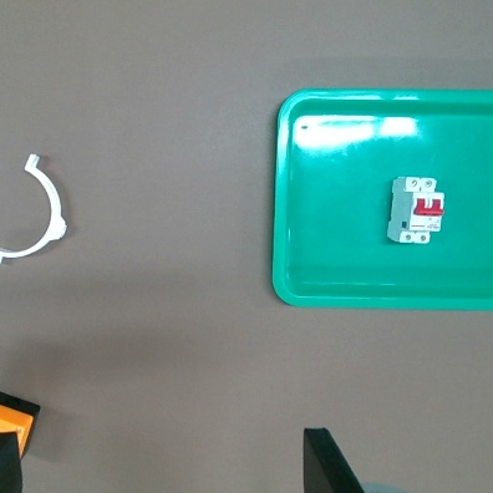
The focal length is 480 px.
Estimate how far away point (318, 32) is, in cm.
57.9
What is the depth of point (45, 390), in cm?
66.3
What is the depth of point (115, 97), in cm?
59.9
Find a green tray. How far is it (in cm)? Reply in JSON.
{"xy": [487, 143], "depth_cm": 59.1}
